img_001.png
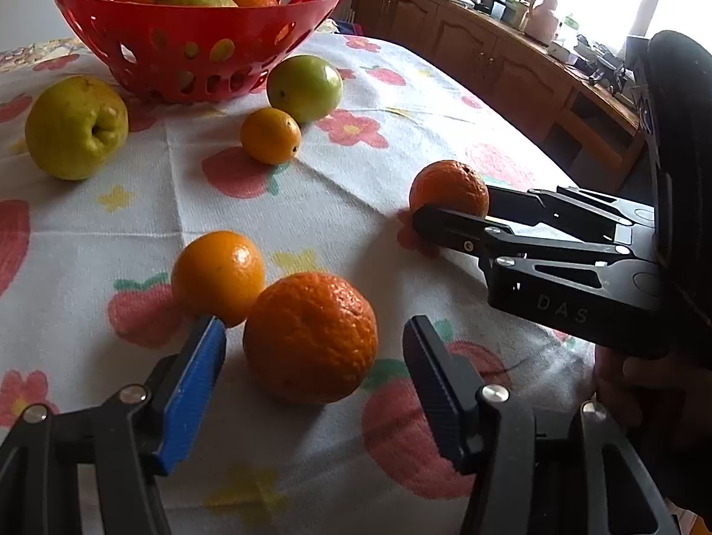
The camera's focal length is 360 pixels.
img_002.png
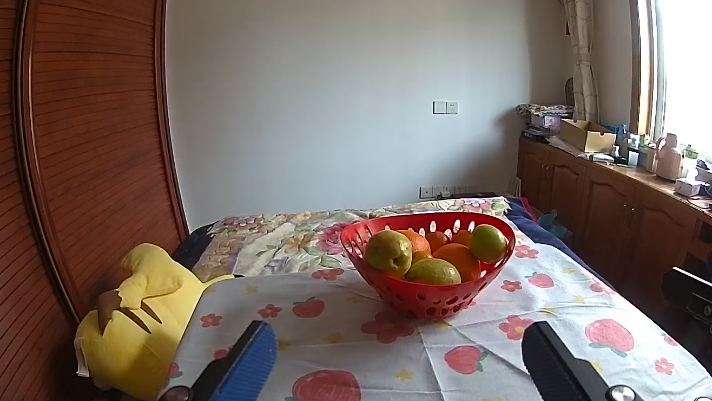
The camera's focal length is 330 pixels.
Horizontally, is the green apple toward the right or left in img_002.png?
right
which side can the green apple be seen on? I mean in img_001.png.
left
